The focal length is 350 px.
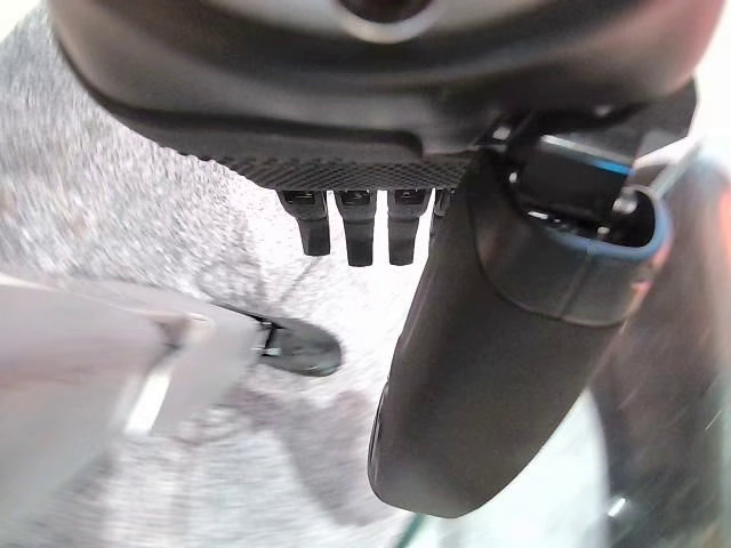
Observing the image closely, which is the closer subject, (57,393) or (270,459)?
(57,393)

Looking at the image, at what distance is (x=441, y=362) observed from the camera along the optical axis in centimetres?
6.1

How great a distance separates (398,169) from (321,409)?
18.18 inches

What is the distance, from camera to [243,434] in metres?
0.458

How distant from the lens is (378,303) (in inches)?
20.95

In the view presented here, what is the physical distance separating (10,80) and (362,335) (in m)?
0.587

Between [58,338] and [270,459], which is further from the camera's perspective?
[270,459]

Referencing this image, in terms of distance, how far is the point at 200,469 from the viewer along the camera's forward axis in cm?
44.1

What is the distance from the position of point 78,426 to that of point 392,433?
0.351 ft

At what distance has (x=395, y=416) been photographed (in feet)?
0.250

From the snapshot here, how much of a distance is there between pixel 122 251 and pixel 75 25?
49.9cm

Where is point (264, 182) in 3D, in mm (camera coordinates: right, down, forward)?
(-31, -28, 91)

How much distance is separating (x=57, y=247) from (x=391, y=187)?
0.520m

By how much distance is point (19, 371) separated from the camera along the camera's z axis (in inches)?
3.47

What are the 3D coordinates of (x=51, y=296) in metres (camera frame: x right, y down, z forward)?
(-0.105, 0.002, 0.110)

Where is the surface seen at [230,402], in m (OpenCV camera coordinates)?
(-0.199, 0.151, 0.459)

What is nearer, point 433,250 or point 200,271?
point 433,250

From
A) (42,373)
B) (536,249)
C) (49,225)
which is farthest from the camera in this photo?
(49,225)

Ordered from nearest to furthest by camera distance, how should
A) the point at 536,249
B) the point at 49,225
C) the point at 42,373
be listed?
the point at 536,249
the point at 42,373
the point at 49,225

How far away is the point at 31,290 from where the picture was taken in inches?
4.06

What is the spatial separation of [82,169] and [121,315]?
0.451 metres

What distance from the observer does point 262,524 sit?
1.469 ft

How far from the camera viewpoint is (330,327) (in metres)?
0.507
